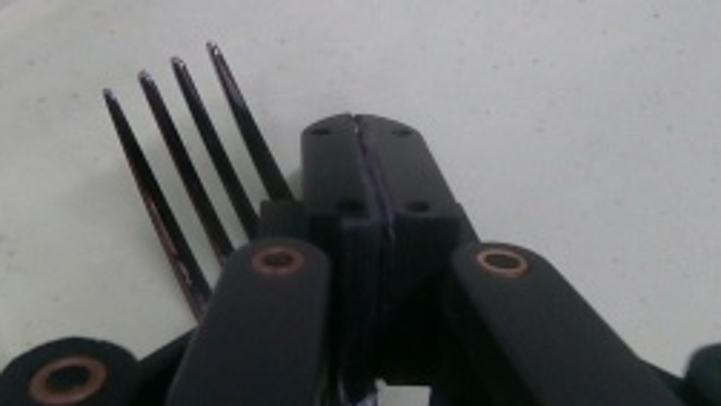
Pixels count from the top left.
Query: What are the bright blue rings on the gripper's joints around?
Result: The rings are copper-coloured, not blue; they surround the joint holes.
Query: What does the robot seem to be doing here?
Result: It seems to be picking up or handling a fork on a pale surface.
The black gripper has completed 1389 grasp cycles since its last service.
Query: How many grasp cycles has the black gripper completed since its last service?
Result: It has completed 1389 grasp cycles since its last service.
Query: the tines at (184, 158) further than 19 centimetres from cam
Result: no
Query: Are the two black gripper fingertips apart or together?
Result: The fingertips are together, with only a thin seam between them.
